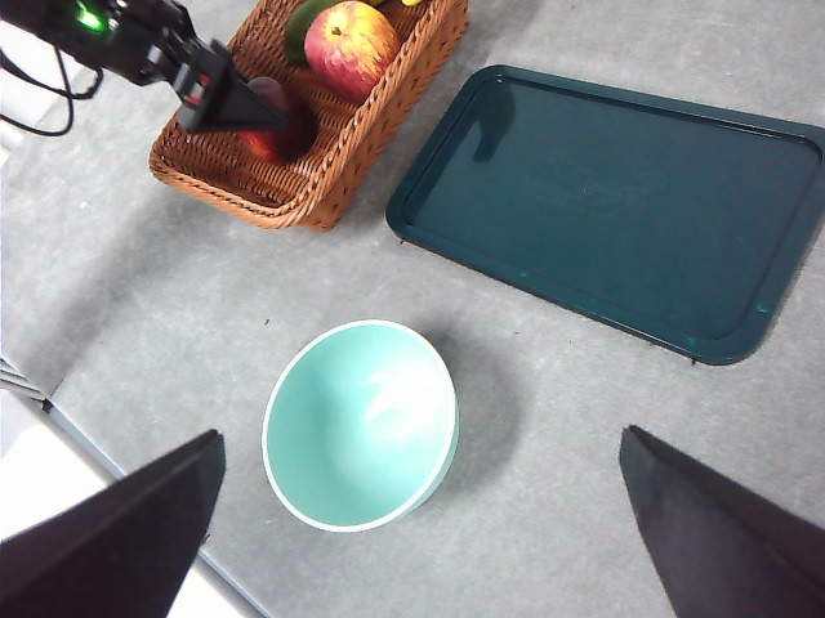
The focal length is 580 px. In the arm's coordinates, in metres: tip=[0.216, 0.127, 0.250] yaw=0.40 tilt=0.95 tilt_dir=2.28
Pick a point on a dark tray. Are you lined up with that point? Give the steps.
Dark tray: at (619, 207)
Where the gripper would land if lowered vertically: (590, 562)
Offset right in the image ≈ 0.048 m
Offset up in the image ≈ 0.210 m
Image right, in the arm's axes = (cos(yaw), sin(yaw)) = (cos(0.40), sin(0.40)) = (0.921, 0.389)
Image up, in the arm's axes = (-sin(yaw), cos(yaw)) = (-0.389, 0.921)
Move = offset right × image right + offset up × image up = 0.048 × (0.921, 0.389) + 0.210 × (-0.389, 0.921) = (-0.037, 0.212) m
Goal = tip + move = (0.216, 0.127) + (-0.037, 0.212) = (0.179, 0.339) m
Distance to move = √((-0.037)² + 0.212²) = 0.215 m
Lined up (within 0.02 m)? 0.215 ≥ 0.02, so no
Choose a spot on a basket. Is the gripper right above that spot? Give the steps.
Basket: at (277, 193)
Where the gripper would land if lowered vertically: (590, 562)
Offset right in the image ≈ -0.218 m
Offset up in the image ≈ 0.292 m
Image right, in the arm's axes = (cos(yaw), sin(yaw)) = (cos(0.40), sin(0.40)) = (0.921, 0.389)
Image up, in the arm's axes = (-sin(yaw), cos(yaw)) = (-0.389, 0.921)
Move = offset right × image right + offset up × image up = -0.218 × (0.921, 0.389) + 0.292 × (-0.389, 0.921) = (-0.314, 0.184) m
Goal = tip + move = (0.216, 0.127) + (-0.314, 0.184) = (-0.098, 0.311) m
Distance to move = √((-0.314)² + 0.184²) = 0.364 m
Lined up (within 0.02 m)? 0.364 ≥ 0.02, so no
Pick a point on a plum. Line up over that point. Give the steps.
Plum: at (295, 135)
Where the gripper would land if lowered vertically: (590, 562)
Offset right in the image ≈ -0.187 m
Offset up in the image ≈ 0.325 m
Image right, in the arm's axes = (cos(yaw), sin(yaw)) = (cos(0.40), sin(0.40)) = (0.921, 0.389)
Image up, in the arm's axes = (-sin(yaw), cos(yaw)) = (-0.389, 0.921)
Move = offset right × image right + offset up × image up = -0.187 × (0.921, 0.389) + 0.325 × (-0.389, 0.921) = (-0.299, 0.227) m
Goal = tip + move = (0.216, 0.127) + (-0.299, 0.227) = (-0.083, 0.354) m
Distance to move = √((-0.299)² + 0.227²) = 0.375 m
Lined up to begin with (within 0.02 m)? 0.375 ≥ 0.02, so no
